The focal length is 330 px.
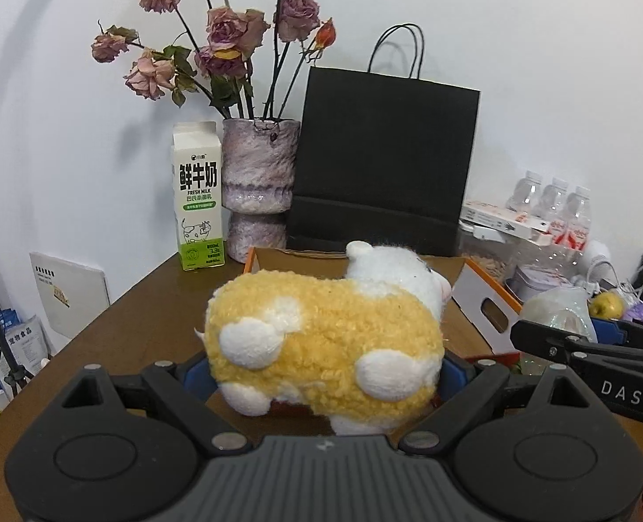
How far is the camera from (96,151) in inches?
25.02

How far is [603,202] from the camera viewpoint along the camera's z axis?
0.49 metres

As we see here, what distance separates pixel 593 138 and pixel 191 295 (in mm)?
777

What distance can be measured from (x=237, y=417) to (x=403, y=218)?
1.158 feet

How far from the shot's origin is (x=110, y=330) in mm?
345

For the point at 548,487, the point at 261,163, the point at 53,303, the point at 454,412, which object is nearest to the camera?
the point at 548,487

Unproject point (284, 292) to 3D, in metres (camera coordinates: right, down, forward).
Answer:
(-0.013, 0.011, 0.111)

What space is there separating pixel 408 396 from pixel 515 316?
333 millimetres

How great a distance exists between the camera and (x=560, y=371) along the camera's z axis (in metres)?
0.08

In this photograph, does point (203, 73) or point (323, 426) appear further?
point (203, 73)

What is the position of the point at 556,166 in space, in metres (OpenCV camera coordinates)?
(0.446, -0.183, 0.490)

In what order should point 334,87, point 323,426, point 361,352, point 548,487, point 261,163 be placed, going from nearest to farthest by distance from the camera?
point 548,487 < point 361,352 < point 323,426 < point 334,87 < point 261,163

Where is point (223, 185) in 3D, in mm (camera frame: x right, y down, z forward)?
(-155, -120, 497)

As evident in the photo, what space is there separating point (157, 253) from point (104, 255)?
0.20m

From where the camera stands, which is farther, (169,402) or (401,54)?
(401,54)

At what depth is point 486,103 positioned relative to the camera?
479 mm

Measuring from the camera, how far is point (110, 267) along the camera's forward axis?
763mm

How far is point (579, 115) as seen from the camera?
437 millimetres

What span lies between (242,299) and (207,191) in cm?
41.2

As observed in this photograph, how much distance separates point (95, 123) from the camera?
60.8 cm

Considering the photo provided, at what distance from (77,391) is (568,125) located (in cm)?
72.4

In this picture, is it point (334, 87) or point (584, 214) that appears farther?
point (584, 214)

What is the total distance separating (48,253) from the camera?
0.80 m
